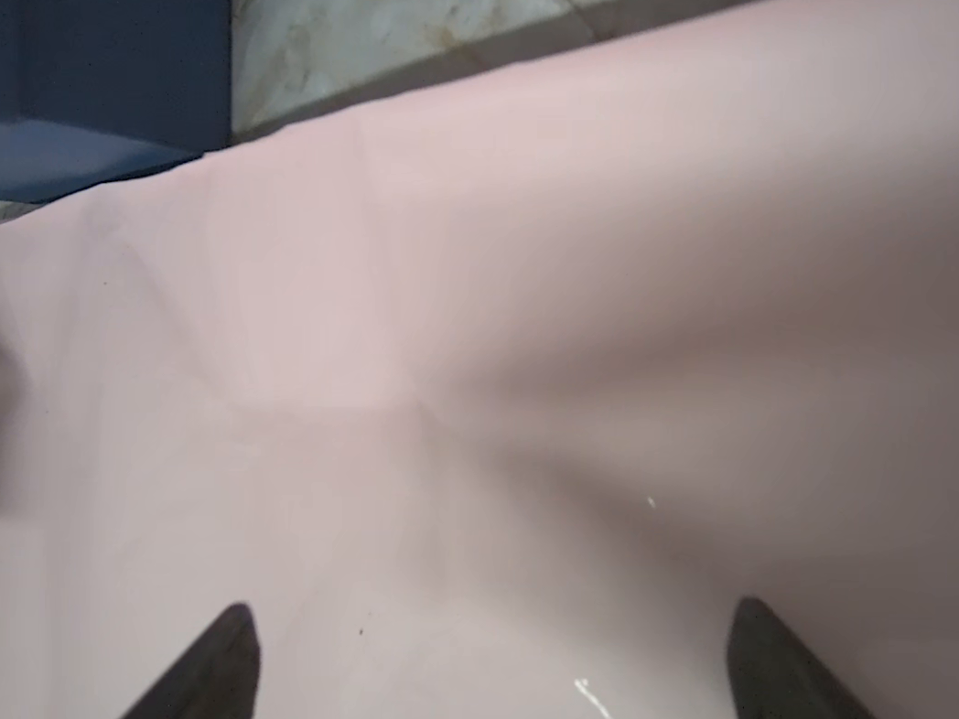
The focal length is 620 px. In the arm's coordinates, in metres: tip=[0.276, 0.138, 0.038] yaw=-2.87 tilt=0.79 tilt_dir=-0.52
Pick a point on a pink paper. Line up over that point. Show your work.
Pink paper: pixel (870, 301)
Going straight down, the gripper lands at: (563, 581)
Offset right in the image ≈ 0.051 m
Offset up in the image ≈ 0.047 m
Image right, in the arm's axes = (cos(yaw), sin(yaw)) = (cos(-2.87), sin(-2.87)) = (-0.963, -0.268)
Image up, in the arm's axes = (-sin(yaw), cos(yaw)) = (0.268, -0.963)
Move = offset right * image right + offset up * image up = 0.051 * (-0.963, -0.268) + 0.047 * (0.268, -0.963) = (-0.037, -0.059) m
Goal = tip + move = (0.276, 0.138) + (-0.037, -0.059) = (0.239, 0.079) m
Length of the move = sqrt((-0.037)^2 + (-0.059)^2) = 0.070 m
Already lined up (within 0.02 m)? 0.070 >= 0.02, so no
